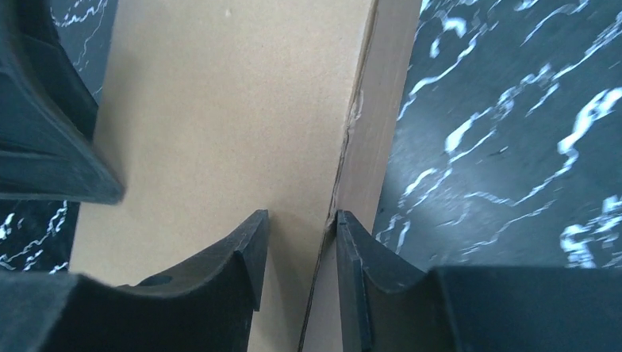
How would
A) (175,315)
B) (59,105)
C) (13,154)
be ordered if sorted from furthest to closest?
(59,105) > (13,154) > (175,315)

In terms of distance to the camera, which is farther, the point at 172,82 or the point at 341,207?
the point at 172,82

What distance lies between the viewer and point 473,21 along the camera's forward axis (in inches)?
9.27

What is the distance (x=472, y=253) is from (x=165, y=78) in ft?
0.740

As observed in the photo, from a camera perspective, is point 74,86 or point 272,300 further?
point 74,86

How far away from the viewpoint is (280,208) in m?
0.154

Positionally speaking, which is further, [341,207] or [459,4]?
[459,4]

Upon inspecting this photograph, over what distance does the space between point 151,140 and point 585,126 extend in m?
0.274

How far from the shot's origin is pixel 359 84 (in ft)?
0.448

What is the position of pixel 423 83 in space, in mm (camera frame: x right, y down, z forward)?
(80, -66, 242)

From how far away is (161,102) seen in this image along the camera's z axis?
19.5 cm

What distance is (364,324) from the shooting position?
0.063 m

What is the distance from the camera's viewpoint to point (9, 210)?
1.026ft

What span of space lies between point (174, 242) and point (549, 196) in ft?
0.781

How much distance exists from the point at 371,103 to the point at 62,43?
297mm

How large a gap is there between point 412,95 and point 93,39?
0.271 m

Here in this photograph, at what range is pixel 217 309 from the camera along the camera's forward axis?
0.069 m

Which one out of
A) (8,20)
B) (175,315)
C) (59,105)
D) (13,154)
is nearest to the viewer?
(175,315)

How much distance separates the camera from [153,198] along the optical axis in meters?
0.195

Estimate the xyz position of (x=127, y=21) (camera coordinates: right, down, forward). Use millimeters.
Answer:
(-115, -97, 216)

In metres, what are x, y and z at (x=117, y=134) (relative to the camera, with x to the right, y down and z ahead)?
(-0.121, -0.026, 0.217)

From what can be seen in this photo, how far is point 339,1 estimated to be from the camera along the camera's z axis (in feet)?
0.459

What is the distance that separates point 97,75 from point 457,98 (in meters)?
0.292
